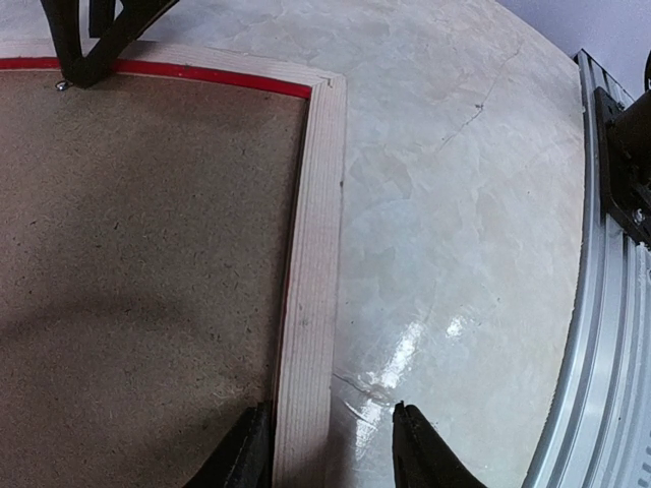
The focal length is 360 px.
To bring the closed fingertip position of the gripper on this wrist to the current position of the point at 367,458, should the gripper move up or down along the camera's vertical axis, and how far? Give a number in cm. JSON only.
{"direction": "down", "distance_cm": 2.4}

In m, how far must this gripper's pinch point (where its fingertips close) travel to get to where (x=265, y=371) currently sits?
0.03

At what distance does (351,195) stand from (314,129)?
0.03 metres

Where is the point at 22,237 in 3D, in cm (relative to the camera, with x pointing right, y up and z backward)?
(-11.1, 0.3, -9.9)

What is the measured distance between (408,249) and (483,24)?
267 mm

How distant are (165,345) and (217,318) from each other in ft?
0.06

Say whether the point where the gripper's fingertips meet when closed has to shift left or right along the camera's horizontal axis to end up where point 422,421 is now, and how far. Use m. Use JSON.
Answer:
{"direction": "right", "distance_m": 0.022}

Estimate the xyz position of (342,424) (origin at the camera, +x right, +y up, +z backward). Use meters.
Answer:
(0.005, -0.061, -0.113)

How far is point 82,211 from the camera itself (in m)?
0.11

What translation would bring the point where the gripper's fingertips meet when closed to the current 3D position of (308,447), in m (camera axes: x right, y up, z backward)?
(-0.007, -0.011, -0.003)

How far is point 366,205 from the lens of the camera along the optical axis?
0.15m

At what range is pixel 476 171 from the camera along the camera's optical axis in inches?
7.04

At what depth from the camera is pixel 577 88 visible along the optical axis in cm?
28.5

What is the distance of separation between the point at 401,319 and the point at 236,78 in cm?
12.4

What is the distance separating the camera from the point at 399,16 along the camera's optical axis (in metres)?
0.23

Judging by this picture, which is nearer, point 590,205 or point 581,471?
point 581,471

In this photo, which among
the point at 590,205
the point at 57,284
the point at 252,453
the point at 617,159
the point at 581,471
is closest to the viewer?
the point at 252,453

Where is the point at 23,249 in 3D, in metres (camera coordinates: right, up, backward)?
(-0.109, -0.002, -0.097)

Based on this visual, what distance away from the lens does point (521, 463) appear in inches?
4.78

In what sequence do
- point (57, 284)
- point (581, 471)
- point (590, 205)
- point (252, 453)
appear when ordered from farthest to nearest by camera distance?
point (590, 205) > point (581, 471) > point (57, 284) > point (252, 453)

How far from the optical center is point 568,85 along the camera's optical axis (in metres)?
0.28

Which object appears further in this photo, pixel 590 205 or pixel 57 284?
pixel 590 205

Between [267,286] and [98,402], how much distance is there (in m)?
0.07

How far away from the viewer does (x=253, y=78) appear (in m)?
0.15

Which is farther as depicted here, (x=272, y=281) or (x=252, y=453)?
(x=272, y=281)

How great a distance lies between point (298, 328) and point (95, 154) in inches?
4.05

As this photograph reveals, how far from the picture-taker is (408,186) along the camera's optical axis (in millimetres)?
160
